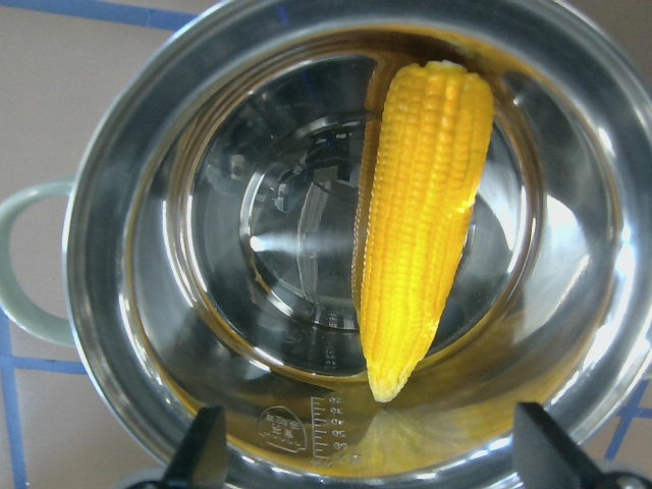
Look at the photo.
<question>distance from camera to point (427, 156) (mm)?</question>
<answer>Roughly 197 mm.</answer>
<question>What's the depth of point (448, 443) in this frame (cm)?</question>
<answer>23 cm or so.</answer>
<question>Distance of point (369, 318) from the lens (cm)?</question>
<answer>It's about 24 cm away.</answer>
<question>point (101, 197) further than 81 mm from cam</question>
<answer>yep</answer>
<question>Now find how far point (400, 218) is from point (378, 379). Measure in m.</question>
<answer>Around 0.10 m.</answer>
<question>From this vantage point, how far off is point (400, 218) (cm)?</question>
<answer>Around 21 cm.</answer>
